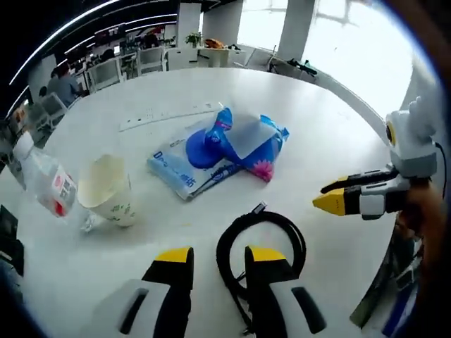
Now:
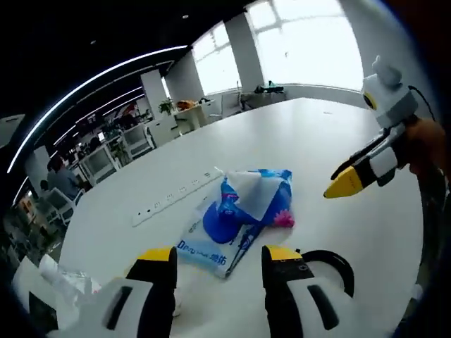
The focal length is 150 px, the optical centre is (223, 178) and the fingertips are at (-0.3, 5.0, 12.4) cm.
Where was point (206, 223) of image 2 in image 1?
[189, 145]
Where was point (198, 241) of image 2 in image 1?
[174, 158]
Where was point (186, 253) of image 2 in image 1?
[159, 163]
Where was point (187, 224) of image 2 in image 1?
[171, 139]
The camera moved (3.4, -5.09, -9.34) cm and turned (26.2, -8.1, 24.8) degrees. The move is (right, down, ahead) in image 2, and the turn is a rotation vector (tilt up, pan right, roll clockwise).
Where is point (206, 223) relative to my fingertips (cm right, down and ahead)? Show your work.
In image 1: (189, 145)
Lens distortion: small
With the camera's turn undone = (189, 145) rotated by (-26.2, 8.1, -24.8) degrees = (214, 226)
Shift in x = 214 − 206 = 8 px, too small to triangulate
Depth by eye ≈ 28.5 cm
Right of the camera ≈ -3.4 cm
Down from the camera ≈ 8.9 cm
Offset = (right, down, depth) − fingertips = (-3.4, 8.9, 28.5) − (-0.3, 5.0, 12.4) = (-3.1, 3.9, 16.1) cm
Is that point where the fingertips would close? no
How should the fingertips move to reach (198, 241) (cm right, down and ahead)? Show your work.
In image 1: (174, 158)
Lens distortion: too large to triangulate
Depth by eye ≈ 25.6 cm
Right of the camera ≈ -4.7 cm
Down from the camera ≈ 11.7 cm
Offset = (right, down, depth) − fingertips = (-4.7, 11.7, 25.6) − (-0.3, 5.0, 12.4) = (-4.4, 6.7, 13.2) cm
Is that point where the fingertips would close? no
